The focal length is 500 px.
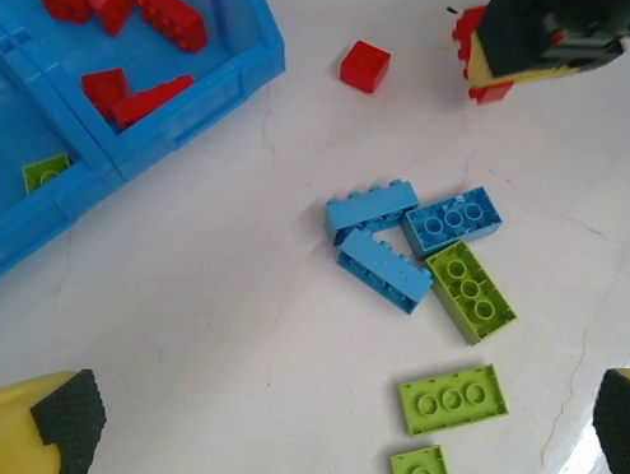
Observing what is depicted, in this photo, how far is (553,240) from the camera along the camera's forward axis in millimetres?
369

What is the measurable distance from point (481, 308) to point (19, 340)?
30.5 centimetres

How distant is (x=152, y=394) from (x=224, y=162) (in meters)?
0.173

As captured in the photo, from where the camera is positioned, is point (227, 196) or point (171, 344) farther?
point (227, 196)

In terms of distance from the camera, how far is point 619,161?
397 millimetres

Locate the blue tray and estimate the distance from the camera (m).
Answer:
[262,55], 0.364 m

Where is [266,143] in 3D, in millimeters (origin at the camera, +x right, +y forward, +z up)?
(-38, 398, 75)

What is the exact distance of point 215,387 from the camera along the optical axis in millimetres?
327

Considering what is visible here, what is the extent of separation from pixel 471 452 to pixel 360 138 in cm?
23.9

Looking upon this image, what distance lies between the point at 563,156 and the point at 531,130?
0.033 m

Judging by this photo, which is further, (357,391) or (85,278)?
(85,278)

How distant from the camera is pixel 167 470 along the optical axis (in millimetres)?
308

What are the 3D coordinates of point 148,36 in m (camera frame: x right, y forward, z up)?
(-0.146, 0.435, 0.176)

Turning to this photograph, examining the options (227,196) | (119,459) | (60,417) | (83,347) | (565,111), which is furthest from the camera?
(565,111)

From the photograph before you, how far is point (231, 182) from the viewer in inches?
15.11

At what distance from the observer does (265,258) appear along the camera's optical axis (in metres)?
0.361

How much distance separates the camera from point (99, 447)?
1.026ft

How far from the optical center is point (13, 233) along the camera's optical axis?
0.314 metres
